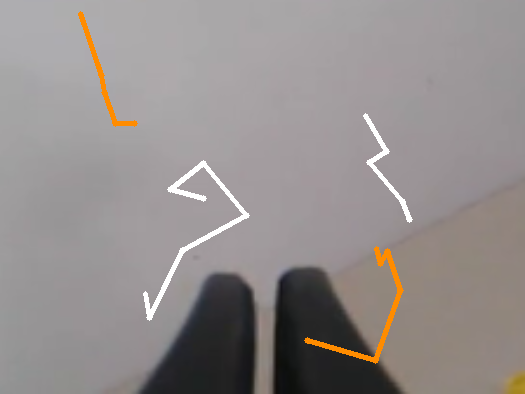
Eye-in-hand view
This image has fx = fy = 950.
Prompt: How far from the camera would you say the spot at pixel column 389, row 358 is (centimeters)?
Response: Approx. 60.6 centimetres

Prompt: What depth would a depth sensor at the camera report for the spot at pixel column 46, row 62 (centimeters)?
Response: Approx. 68.8 centimetres

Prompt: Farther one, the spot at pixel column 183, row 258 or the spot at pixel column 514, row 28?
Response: The spot at pixel column 183, row 258

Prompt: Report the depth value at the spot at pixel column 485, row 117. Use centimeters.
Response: Approx. 67.7 centimetres

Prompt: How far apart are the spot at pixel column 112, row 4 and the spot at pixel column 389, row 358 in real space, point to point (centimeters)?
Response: Approx. 30.5 centimetres

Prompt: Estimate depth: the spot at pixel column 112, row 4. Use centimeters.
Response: Approx. 66.2 centimetres

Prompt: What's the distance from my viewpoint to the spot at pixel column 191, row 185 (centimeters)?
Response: Approx. 72.5 centimetres

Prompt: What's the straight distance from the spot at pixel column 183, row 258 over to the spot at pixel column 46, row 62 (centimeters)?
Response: Approx. 18.7 centimetres

